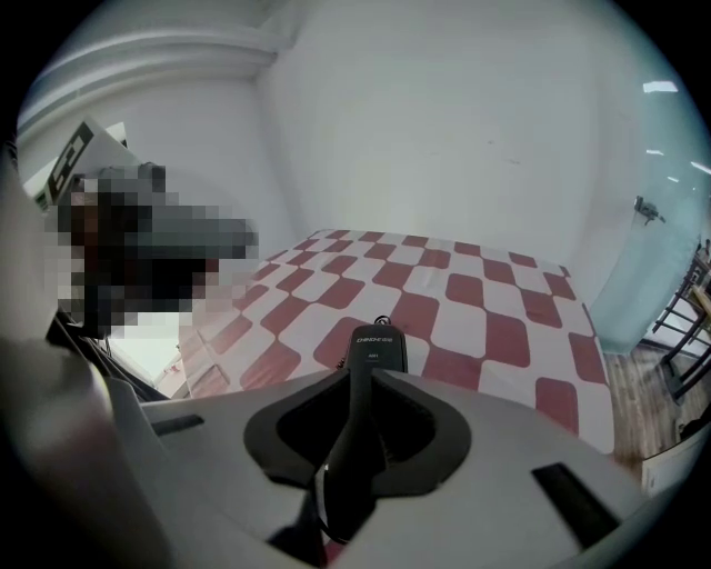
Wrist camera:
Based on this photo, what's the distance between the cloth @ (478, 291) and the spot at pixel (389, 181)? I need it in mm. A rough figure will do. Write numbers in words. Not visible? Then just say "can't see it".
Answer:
Eight hundred eighty-three millimetres.
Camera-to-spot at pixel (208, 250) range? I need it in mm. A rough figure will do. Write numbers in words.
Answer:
Seventy-eight millimetres.
